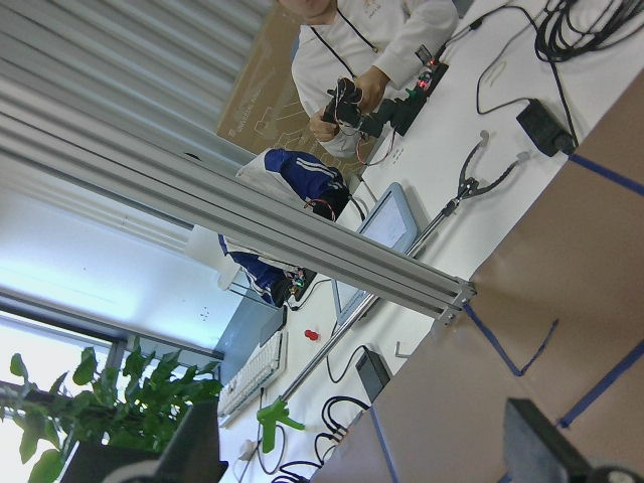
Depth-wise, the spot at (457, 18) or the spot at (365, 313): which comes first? The spot at (365, 313)
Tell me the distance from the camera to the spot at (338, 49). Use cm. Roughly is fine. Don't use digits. One hundred forty-four centimetres
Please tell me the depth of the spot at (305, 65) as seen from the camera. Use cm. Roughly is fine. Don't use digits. One hundred fifty centimetres
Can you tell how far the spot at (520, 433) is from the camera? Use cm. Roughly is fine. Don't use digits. Thirteen centimetres
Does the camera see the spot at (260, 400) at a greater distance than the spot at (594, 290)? Yes
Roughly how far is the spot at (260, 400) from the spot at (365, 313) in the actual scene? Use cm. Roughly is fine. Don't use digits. Fifty-three centimetres
